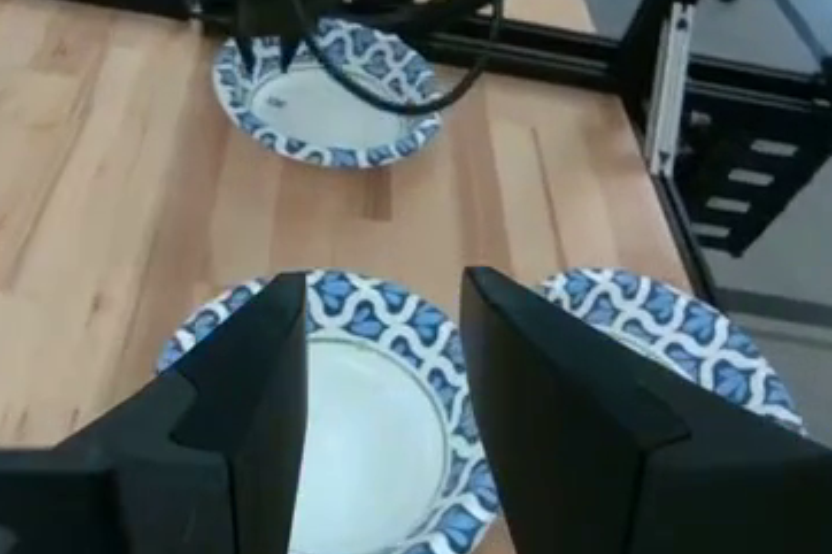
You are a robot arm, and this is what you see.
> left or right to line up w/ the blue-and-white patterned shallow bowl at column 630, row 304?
Right
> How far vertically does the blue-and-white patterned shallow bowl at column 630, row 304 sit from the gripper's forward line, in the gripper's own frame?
197 mm down
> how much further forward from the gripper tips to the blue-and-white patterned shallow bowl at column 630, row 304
Approx. 341 mm
